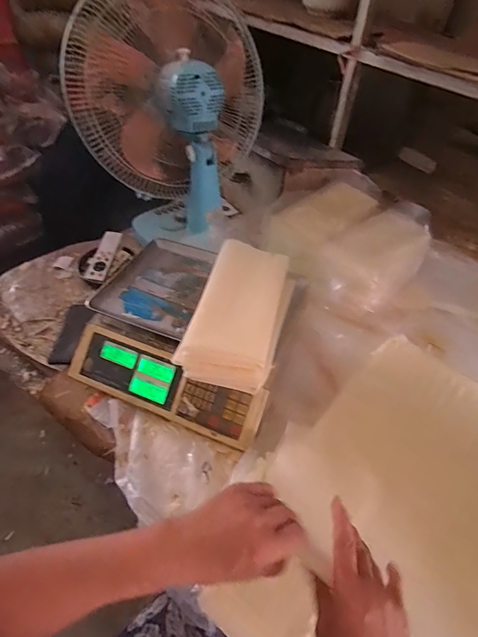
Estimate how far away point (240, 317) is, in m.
0.542
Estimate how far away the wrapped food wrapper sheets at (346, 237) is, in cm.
83.0
